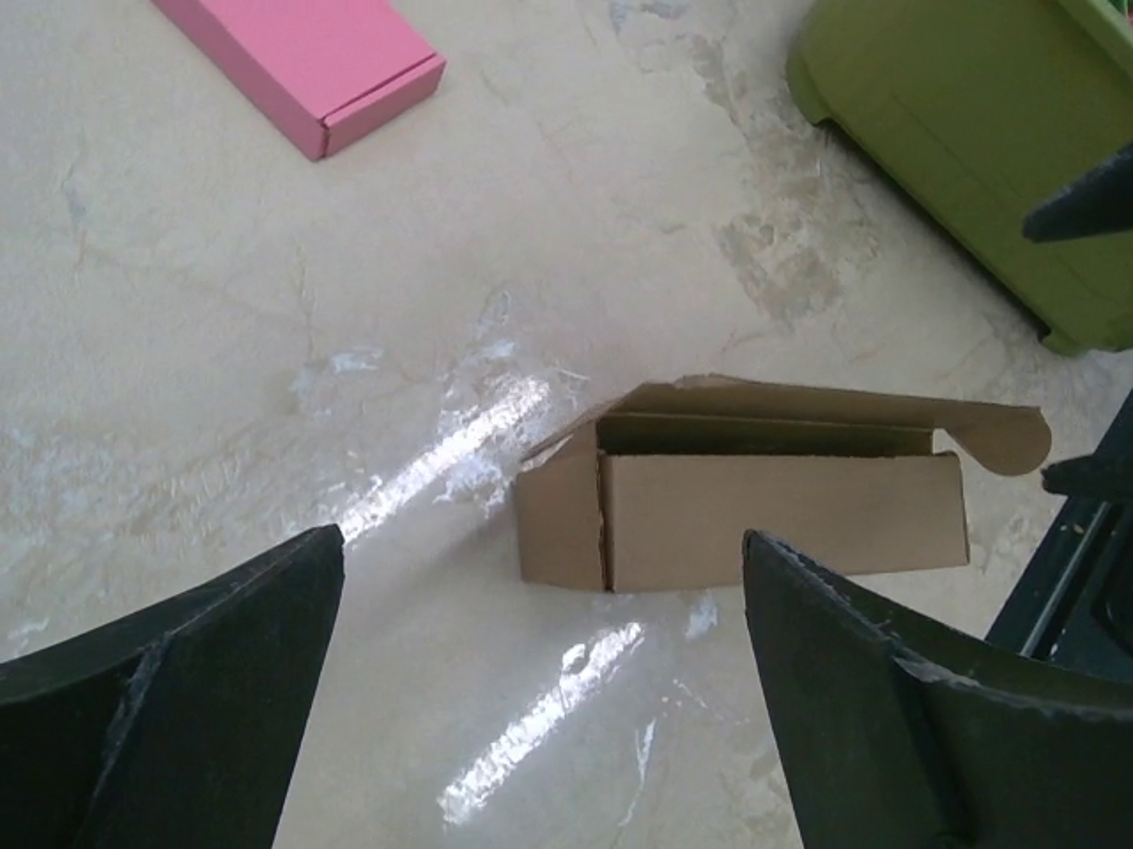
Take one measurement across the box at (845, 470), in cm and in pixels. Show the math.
Real size ≈ 22.3 cm
Edge pixels: (515, 497), (1046, 454)
Size in the image = √((1046 - 515)² + (497 - 454)²) = 533 px
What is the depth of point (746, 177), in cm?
45.3
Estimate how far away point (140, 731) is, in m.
0.078
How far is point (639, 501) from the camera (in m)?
0.246
